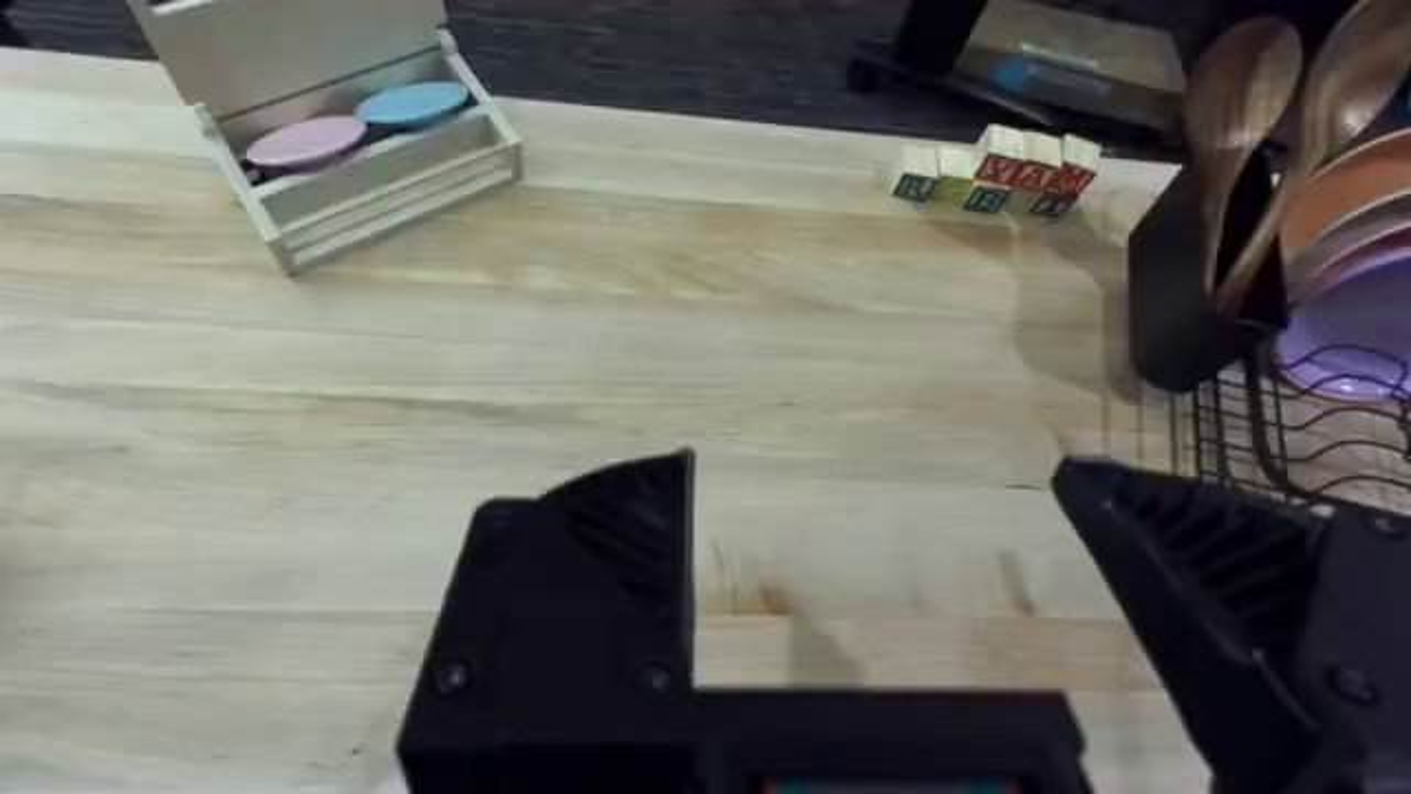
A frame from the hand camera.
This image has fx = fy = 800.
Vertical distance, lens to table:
50.8 cm.
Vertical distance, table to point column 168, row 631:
0.0 cm.
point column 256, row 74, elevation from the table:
6.9 cm.
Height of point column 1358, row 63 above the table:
21.6 cm.
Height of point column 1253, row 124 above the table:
18.7 cm.
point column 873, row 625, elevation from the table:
0.0 cm.
